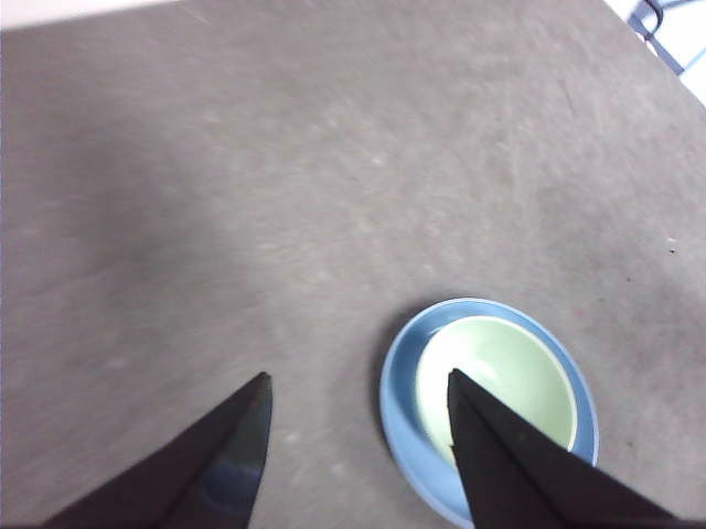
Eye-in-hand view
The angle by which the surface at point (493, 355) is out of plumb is 19 degrees.
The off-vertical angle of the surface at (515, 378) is 21 degrees.
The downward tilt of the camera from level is 60 degrees.
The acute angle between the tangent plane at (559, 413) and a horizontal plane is 65 degrees.
